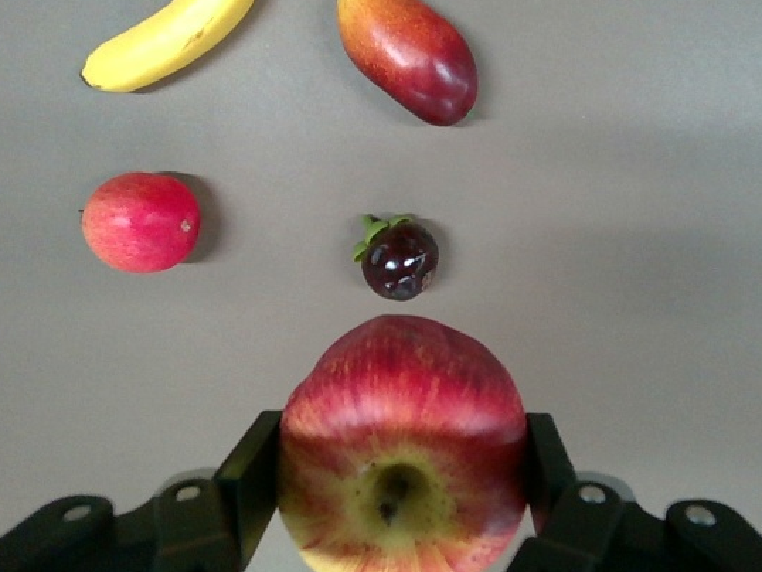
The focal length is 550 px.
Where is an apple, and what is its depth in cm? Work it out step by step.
Location: (404, 424)
Edge pixels: (281, 446), (526, 446)
Size in the image = 526 − 281 = 245 px
True size ≈ 6.2 cm
Depth = focal length × true size / size in the image = 550 × 6.2 / 245 = 13.9 cm
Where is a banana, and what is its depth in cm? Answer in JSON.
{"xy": [203, 13], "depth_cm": 37.8}
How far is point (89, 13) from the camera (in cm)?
41.5
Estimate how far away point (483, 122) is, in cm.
42.5
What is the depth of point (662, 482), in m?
0.502
